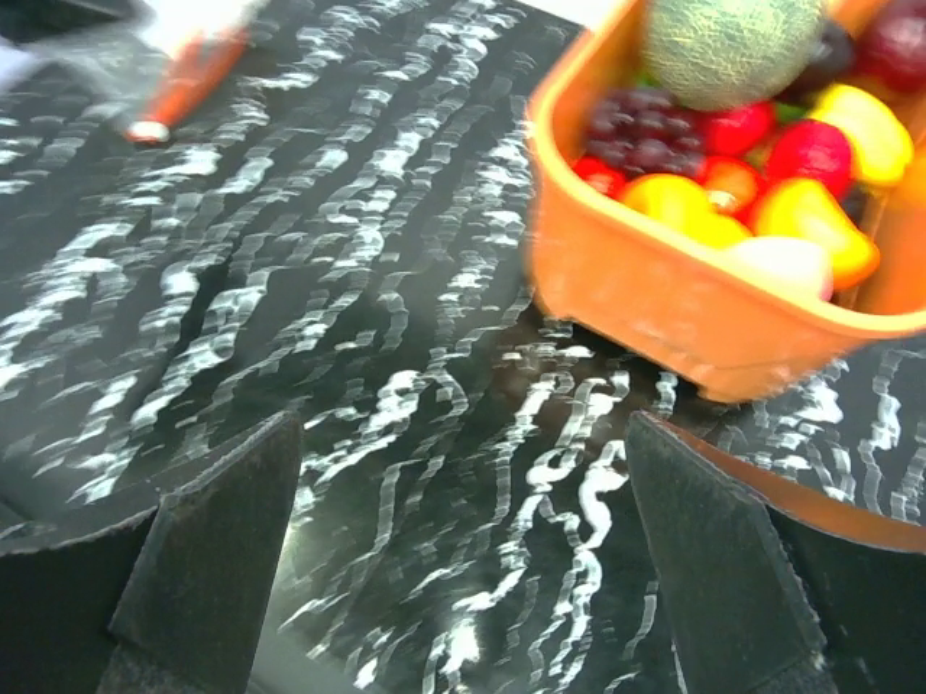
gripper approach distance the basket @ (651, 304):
19.0 centimetres.
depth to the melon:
38.2 centimetres.
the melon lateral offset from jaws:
Right by 18.2 centimetres.
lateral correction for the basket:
Right.
